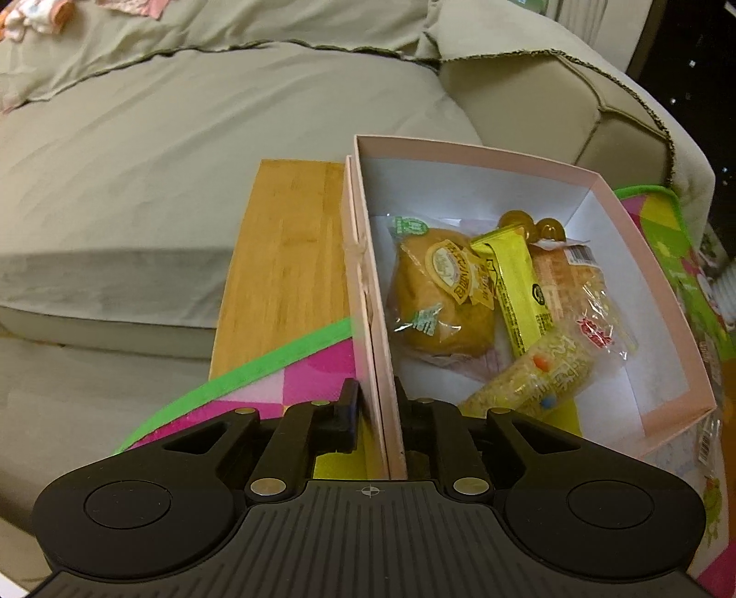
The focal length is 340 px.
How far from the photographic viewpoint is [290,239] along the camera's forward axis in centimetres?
22.5

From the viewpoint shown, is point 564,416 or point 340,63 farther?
point 340,63

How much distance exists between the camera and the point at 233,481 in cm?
6.8

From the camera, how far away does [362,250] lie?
14.8cm

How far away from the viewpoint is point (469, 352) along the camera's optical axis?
0.538ft

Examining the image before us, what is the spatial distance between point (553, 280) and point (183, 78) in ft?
2.181

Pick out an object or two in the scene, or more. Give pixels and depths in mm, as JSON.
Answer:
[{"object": "grainy yellow rice-crisp bar", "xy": [538, 381], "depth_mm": 140}, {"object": "yellow stick packet", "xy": [515, 285], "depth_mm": 167}, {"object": "golden bun", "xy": [436, 304], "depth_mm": 161}, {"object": "pink box", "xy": [662, 322], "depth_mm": 163}, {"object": "wooden board", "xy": [285, 257], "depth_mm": 217}]

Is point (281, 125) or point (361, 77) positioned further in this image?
point (361, 77)

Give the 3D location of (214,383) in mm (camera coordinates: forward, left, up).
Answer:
(164, 81, -42)

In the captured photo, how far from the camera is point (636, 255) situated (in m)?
0.185

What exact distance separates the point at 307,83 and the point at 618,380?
22.44 inches

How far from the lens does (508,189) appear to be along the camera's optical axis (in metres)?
0.218

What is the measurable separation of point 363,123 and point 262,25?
1.517 feet

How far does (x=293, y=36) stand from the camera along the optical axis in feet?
1.956

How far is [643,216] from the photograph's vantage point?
310 millimetres

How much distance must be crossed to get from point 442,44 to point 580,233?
0.485 metres

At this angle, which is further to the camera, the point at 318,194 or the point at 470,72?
the point at 470,72

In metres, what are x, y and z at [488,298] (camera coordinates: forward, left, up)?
(0.169, -0.062, 0.002)
